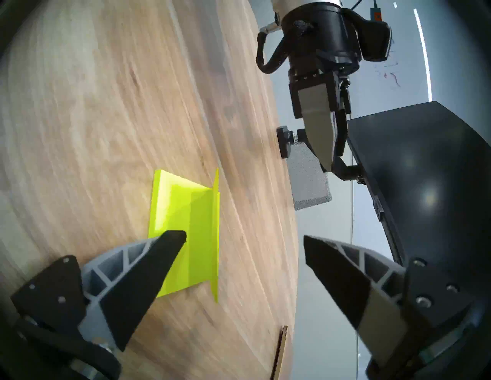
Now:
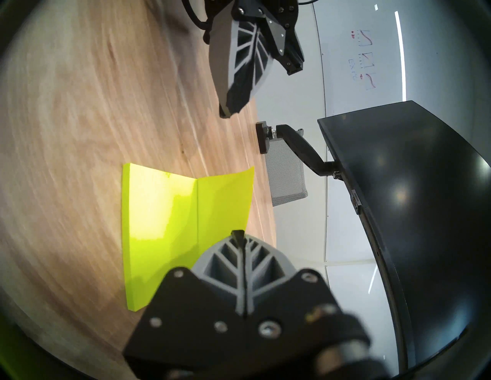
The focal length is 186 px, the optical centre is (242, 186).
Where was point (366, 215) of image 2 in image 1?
[388, 222]
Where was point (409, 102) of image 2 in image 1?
[434, 103]
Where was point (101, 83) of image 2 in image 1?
[127, 110]
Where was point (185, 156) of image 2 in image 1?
[205, 168]
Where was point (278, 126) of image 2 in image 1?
[299, 130]
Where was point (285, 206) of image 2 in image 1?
[308, 210]
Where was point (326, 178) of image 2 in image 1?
[351, 182]
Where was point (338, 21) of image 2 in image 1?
hidden
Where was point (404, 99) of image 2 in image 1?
[429, 98]
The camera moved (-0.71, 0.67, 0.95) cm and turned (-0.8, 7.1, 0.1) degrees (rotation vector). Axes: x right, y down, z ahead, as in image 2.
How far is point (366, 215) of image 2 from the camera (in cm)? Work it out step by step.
Match in image 1: (388, 222)
Lens distortion: too large to triangulate
Depth by eye: about 31.4 cm
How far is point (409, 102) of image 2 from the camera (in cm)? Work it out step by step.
Match in image 1: (434, 103)
Lens distortion: too large to triangulate
Depth by eye: about 54.3 cm
